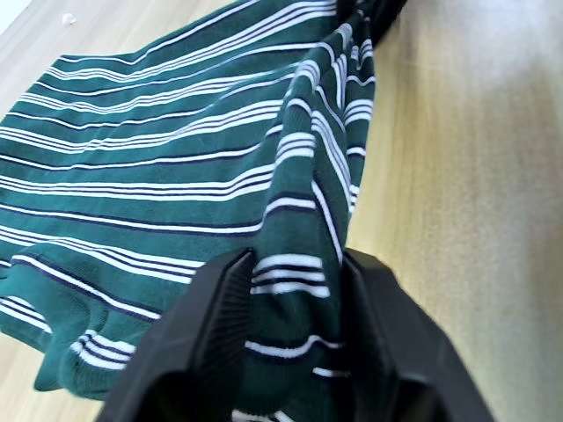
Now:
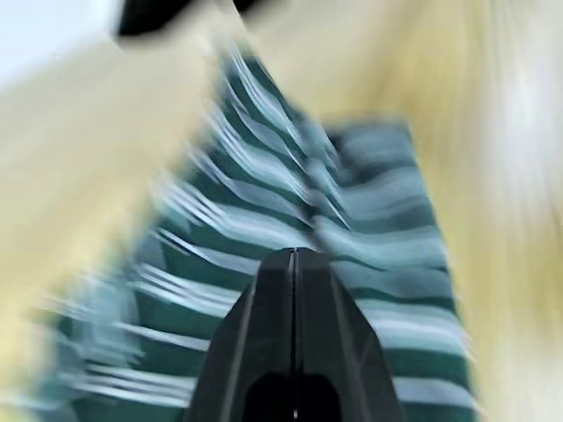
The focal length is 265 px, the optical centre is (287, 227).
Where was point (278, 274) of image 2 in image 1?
on the gripper
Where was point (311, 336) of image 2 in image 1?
on the gripper
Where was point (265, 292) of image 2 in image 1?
on the gripper
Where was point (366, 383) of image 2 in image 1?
on the gripper
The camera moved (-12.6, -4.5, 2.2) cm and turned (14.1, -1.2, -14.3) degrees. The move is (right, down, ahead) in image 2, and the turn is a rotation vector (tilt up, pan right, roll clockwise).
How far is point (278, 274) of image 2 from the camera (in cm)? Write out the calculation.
In image 1: it moves with the camera, so can't triangulate
Estimated depth ≈ 7.3 cm
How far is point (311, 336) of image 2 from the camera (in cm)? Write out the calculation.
In image 1: it moves with the camera, so can't triangulate
Estimated depth ≈ 5.9 cm
